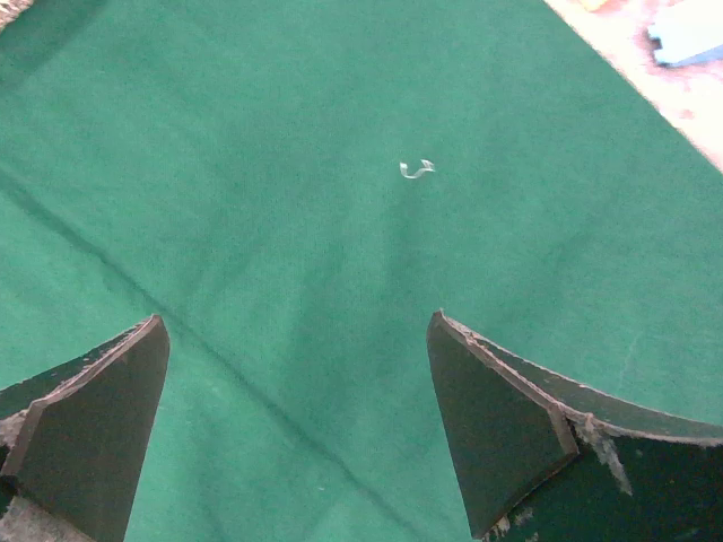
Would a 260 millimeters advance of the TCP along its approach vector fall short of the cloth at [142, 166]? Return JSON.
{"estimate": false}
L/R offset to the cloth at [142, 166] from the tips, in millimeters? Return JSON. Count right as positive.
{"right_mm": -85}
